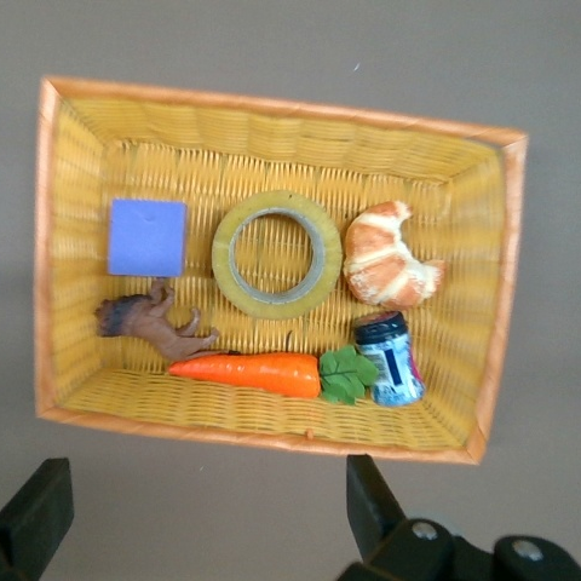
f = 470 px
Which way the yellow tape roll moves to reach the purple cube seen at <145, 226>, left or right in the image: left.
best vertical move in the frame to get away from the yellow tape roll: down
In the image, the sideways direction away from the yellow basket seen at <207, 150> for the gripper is right.
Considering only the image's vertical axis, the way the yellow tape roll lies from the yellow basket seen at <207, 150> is down.
